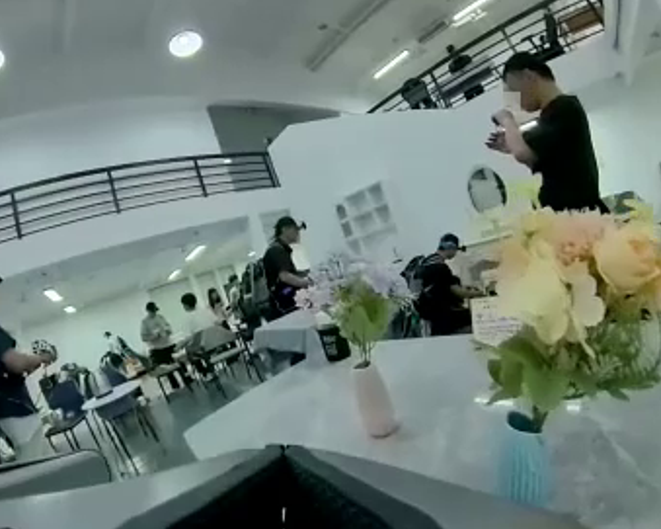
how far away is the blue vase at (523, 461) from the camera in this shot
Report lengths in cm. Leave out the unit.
20.6

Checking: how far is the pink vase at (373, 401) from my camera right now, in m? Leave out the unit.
0.446

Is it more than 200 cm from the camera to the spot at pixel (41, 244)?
Yes

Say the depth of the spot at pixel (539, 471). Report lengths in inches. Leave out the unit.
8.0

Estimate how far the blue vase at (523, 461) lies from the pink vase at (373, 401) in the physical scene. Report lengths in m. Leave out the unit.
0.267

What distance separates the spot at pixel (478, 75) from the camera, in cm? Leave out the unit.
443.7

